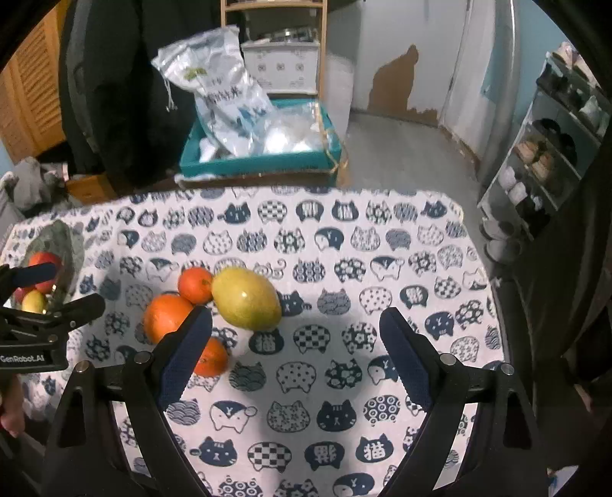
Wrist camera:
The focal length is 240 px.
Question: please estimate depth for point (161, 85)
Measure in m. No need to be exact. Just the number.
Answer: 0.42

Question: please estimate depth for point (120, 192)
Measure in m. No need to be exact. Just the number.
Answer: 0.75

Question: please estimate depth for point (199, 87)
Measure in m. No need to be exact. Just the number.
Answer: 0.39

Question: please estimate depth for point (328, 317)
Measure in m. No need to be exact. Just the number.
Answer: 0.26

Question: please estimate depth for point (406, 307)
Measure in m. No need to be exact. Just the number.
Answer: 0.26

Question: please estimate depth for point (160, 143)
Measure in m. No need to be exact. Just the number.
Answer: 0.57

